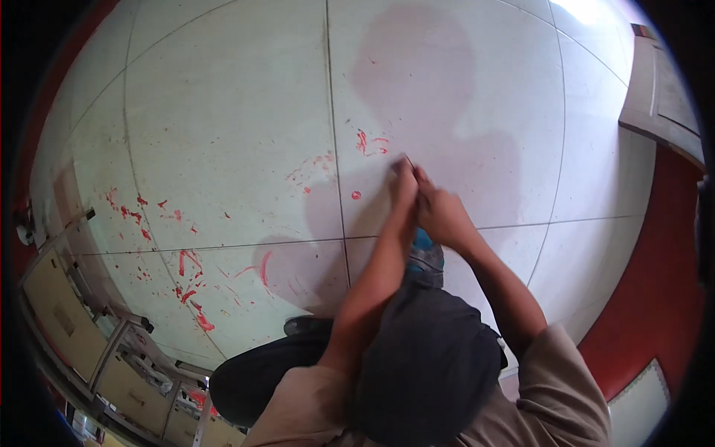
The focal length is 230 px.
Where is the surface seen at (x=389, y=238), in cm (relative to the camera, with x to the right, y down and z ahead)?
(4.1, 0.8, 36.2)

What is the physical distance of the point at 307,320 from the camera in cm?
63.4

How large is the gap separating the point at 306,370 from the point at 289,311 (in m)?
0.380

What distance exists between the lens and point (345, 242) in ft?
1.711

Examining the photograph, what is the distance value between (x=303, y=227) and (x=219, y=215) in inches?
8.47

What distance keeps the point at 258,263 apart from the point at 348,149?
360mm

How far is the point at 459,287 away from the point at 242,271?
1.999 feet

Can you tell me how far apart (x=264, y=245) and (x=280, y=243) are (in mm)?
44

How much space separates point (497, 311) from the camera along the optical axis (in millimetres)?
304

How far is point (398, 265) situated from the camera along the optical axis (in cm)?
36.1

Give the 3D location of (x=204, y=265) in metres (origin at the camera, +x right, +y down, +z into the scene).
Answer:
(-0.463, 0.094, 0.542)

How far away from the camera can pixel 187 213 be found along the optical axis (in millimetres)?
464

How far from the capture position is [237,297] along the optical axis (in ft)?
1.976

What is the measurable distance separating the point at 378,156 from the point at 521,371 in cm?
45.5

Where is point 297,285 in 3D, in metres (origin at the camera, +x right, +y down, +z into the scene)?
(-0.176, 0.139, 0.578)

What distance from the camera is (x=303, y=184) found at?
1.482 ft

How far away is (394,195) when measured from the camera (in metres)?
0.384

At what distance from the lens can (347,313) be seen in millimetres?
341
